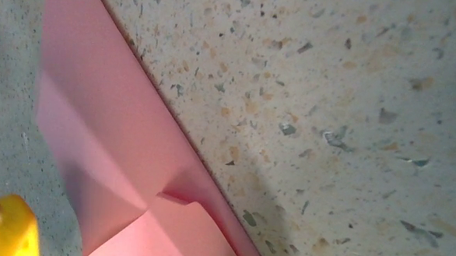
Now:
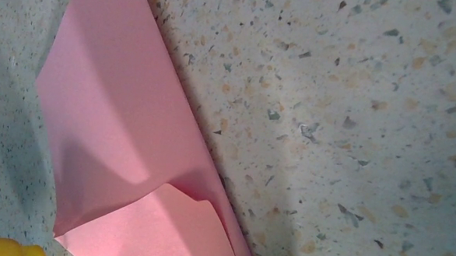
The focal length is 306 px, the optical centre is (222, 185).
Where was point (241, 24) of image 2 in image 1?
[221, 35]
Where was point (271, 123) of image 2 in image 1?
[288, 139]
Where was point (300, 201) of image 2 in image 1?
[351, 226]
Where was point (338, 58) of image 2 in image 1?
[347, 40]
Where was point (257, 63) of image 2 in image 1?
[251, 74]
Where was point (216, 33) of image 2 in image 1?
[197, 53]
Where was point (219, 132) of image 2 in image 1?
[232, 163]
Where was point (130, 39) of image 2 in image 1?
[115, 86]
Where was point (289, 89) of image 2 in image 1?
[297, 94]
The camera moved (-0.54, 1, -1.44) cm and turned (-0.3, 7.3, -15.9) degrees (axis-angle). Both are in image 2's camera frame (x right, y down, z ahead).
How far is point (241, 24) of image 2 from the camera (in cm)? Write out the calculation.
Match in image 1: (221, 35)
Lens distortion: small
Without the rotation = (221, 35) rotated by (0.3, -7.3, 15.9) degrees = (224, 33)
Shift in x = 224 - 241 = -17 px
Pixels from centre = 224 - 222 = 2 px
Depth = (focal length × move right - pixels from centre × move ahead) / shift = (306 × (-0.54) - 2 × (-1.44)) / (-17) = (-165.24 - (-2.88)) / (-17) = -162.36 / (-17) = 9.6 cm
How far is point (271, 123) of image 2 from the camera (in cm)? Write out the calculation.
Match in image 1: (288, 139)
Lens distortion: small
Without the rotation = (288, 139) rotated by (0.3, -7.3, 15.9) degrees = (259, 153)
Shift in y = 153 - 123 = 30 px
Pixels from centre = 153 - 185 = -32 px
Depth = (focal length × move down - pixels from centre × move ahead) / shift = (306 × 1 - (-32) × (-1.44)) / 30 = (306 - 46.08) / 30 = 259.92 / 30 = 8.7 cm
